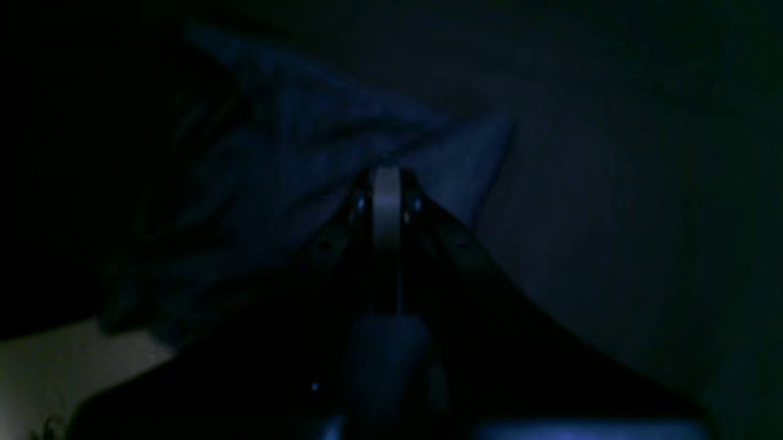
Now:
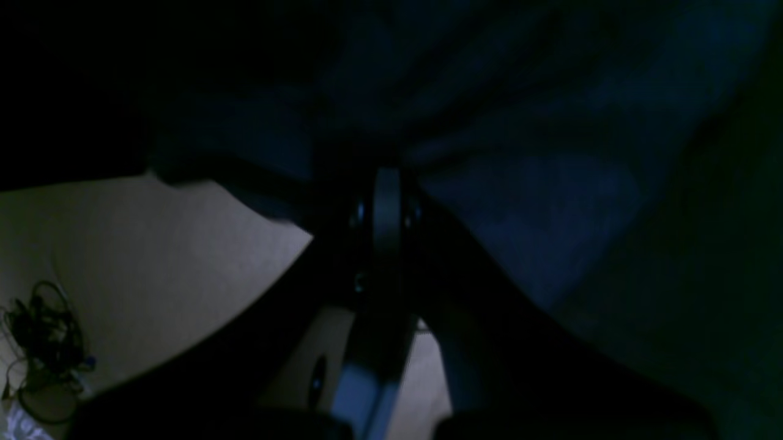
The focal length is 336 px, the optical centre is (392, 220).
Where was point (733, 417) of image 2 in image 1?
out of view
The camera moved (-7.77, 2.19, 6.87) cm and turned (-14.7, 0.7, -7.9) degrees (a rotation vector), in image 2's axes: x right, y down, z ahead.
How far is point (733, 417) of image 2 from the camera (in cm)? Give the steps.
Same point in image 1: out of view, so can't triangulate
Depth by eye ≈ 16.6 cm
